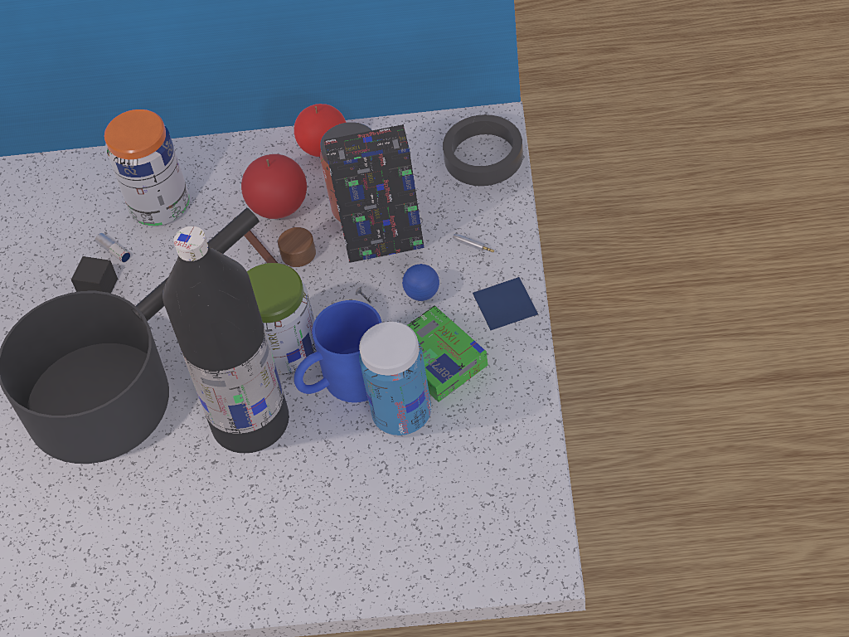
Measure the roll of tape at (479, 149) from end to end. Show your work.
Physical size ~ 9.5 cm
Endpoints: (444, 153), (521, 146)
Size in pixels = sqrt((521 - 444)**2 + (153 - 146)**2) = 77 px
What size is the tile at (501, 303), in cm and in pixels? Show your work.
Physical size ~ 5.8 cm
Endpoints: (481, 311), (528, 295)
Size in pixels = sqrt((528 - 481)**2 + (311 - 295)**2) = 50 px
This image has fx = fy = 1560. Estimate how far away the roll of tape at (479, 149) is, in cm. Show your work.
Depth = focal length * physical size / size in pixels = 1560 * 9.5 / 77 = 192.5 cm
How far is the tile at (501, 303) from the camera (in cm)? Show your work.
Depth = focal length * physical size / size in pixels = 1560 * 5.8 / 50 = 181.0 cm
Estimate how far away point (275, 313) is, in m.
1.669
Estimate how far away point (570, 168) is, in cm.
297.7
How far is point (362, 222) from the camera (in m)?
1.794
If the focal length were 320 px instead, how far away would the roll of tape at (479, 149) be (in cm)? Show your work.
Depth = focal length * physical size / size in pixels = 320 * 9.5 / 77 = 39.5 cm
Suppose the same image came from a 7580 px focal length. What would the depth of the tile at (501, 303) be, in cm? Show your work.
Depth = focal length * physical size / size in pixels = 7580 * 5.8 / 50 = 879.3 cm
